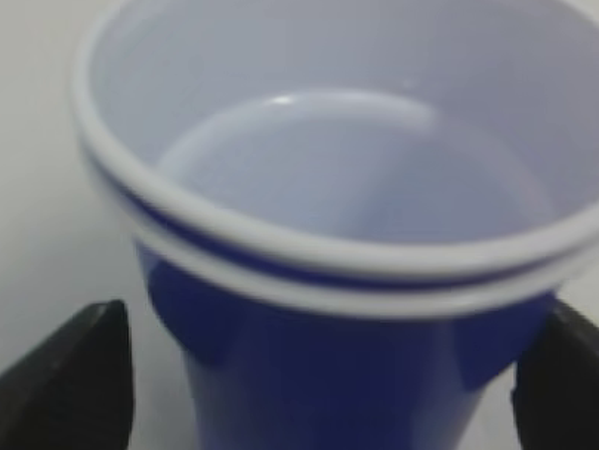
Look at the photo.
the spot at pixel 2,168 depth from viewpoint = 20 centimetres
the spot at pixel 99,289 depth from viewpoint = 17 centimetres
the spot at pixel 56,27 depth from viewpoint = 25 centimetres
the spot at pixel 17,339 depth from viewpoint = 16 centimetres
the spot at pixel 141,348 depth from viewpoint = 16 centimetres
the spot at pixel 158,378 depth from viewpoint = 15 centimetres
